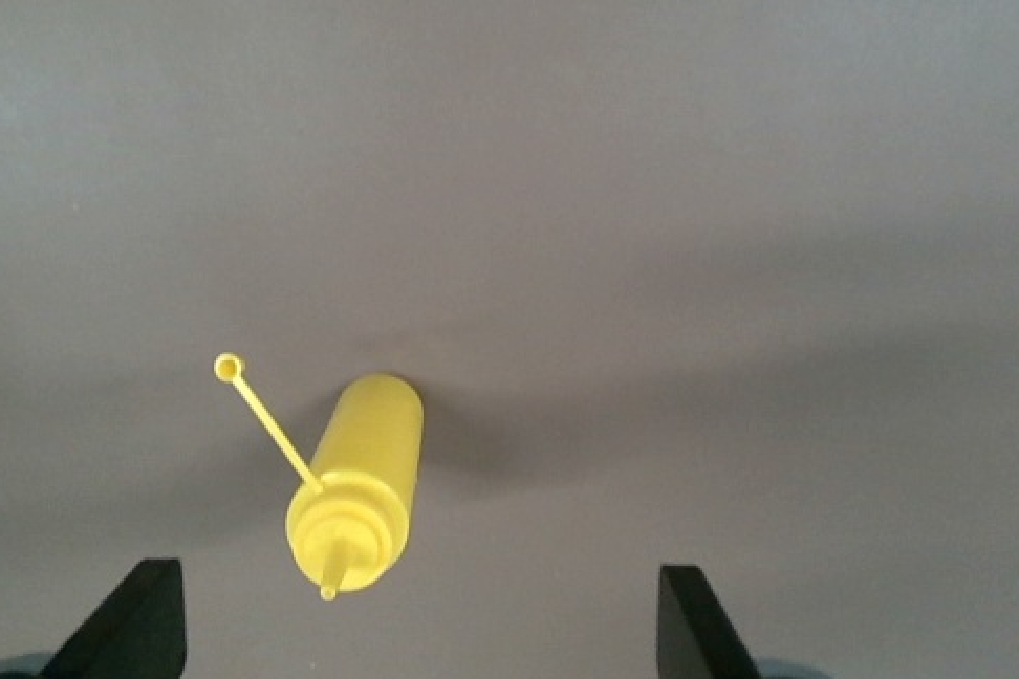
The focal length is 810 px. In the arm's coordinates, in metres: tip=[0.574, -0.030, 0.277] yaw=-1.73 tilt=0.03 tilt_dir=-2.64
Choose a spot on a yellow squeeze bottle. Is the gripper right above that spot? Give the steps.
Yellow squeeze bottle: at (347, 520)
Spot straight below the gripper: (446, 326)
Error right in the picture ≈ -0.035 m
Error up in the picture ≈ -0.044 m
Picture right, in the arm's axes = (cos(yaw), sin(yaw)) = (cos(-1.73), sin(-1.73)) = (-0.159, -0.987)
Picture up, in the arm's axes = (-sin(yaw), cos(yaw)) = (0.987, -0.159)
Move = error right · picture right + error up · picture up = -0.035 · (-0.159, -0.987) + (-0.044) · (0.987, -0.159) = (-0.038, 0.042) m
Target = tip + move = (0.574, -0.030) + (-0.038, 0.042) = (0.536, 0.012) m
Length of the move = √((-0.038)² + 0.042²) = 0.057 m
Lined up (within 0.02 m)? 0.057 ≥ 0.02, so no
